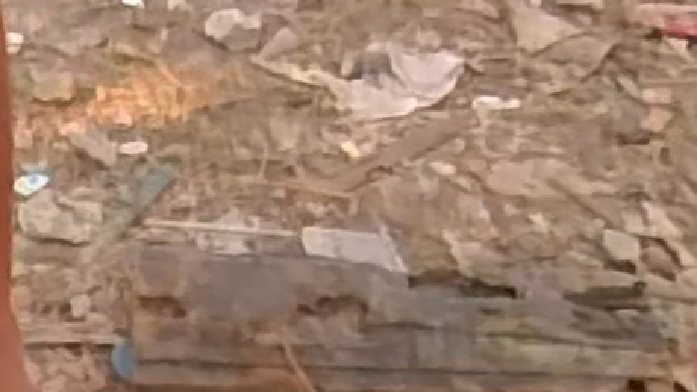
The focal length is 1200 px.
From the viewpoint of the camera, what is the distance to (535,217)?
1.09 metres

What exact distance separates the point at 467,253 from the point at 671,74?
17.99 inches

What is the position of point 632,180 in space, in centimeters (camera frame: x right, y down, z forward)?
(27.3, -1.4, 118.2)

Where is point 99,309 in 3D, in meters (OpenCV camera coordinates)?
(-0.195, 0.089, 0.922)

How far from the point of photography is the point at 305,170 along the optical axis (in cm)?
113.6

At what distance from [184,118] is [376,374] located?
0.47 m

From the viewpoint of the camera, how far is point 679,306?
96.3 cm

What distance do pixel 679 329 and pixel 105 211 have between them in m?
0.49

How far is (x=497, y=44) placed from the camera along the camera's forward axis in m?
1.40

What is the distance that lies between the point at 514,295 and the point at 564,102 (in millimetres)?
446

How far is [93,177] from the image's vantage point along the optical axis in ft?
3.58

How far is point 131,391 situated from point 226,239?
0.678ft

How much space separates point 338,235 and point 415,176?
155 mm

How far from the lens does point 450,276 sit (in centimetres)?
92.2

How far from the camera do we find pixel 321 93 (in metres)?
1.27

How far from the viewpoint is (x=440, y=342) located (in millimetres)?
867

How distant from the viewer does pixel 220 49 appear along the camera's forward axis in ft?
4.31

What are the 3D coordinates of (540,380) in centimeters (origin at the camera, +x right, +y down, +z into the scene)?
(13.3, 12.9, 84.0)
